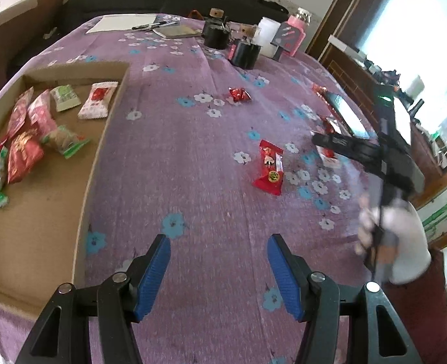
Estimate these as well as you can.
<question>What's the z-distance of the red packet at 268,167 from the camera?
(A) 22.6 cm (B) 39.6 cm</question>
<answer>(A)</answer>
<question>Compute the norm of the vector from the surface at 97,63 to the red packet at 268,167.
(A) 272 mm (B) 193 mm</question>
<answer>(A)</answer>
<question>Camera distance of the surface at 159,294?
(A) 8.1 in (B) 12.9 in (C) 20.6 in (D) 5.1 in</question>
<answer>(D)</answer>
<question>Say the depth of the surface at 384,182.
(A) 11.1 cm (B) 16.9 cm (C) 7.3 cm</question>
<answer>(B)</answer>
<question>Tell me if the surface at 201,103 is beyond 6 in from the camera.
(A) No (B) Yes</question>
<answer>(B)</answer>
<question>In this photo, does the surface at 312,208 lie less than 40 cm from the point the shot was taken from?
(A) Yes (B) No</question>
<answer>(A)</answer>
